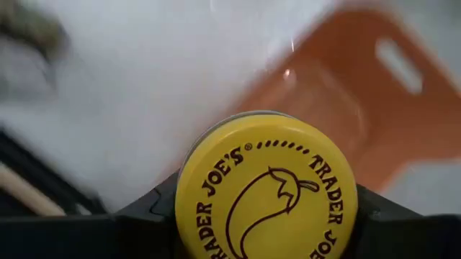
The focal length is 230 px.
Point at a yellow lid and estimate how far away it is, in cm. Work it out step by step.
Position in the image: (266, 205)
Endpoints: (178, 186), (355, 186)
Span in the image = 355 − 178 = 177 px
True span ≈ 5.0 cm
Depth = focal length × true span / span in the image = 230 × 5.0 / 177 = 6.5 cm
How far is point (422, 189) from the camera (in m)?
0.35
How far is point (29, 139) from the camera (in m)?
0.29
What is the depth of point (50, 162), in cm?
29.7
